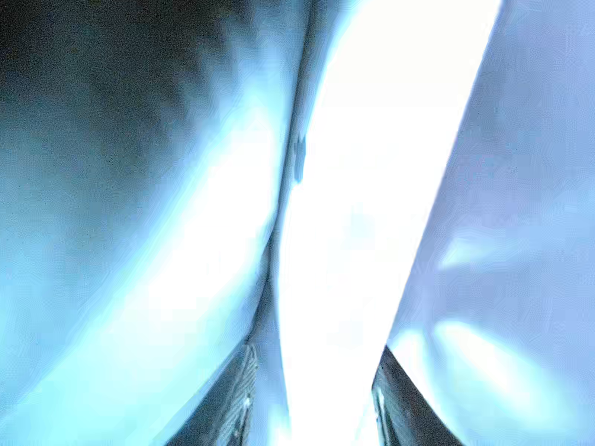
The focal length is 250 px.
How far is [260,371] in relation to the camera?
0.395ft

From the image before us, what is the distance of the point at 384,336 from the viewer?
94 mm

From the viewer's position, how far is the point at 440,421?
60mm

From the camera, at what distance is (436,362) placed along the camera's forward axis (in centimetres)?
10.6

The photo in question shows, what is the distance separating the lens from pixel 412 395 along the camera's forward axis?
0.221ft

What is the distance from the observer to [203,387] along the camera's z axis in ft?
0.382

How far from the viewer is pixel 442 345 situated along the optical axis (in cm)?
10.4
